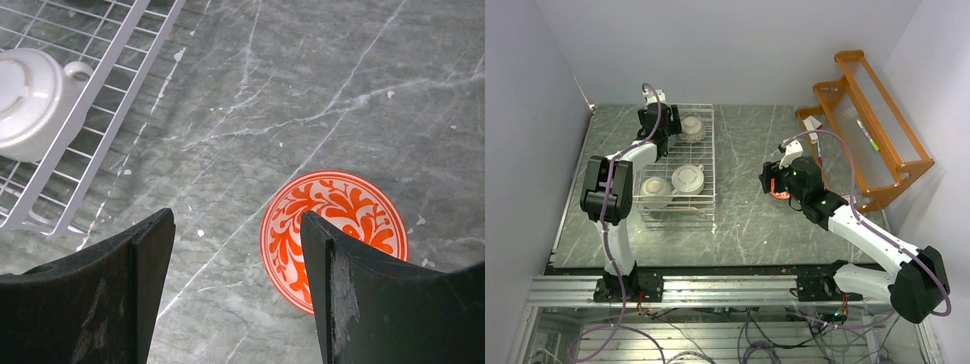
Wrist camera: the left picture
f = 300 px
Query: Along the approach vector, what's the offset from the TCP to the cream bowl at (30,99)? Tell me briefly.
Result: 5.5in ahead.
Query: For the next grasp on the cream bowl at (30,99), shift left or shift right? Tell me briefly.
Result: Left for the cream bowl at (30,99).
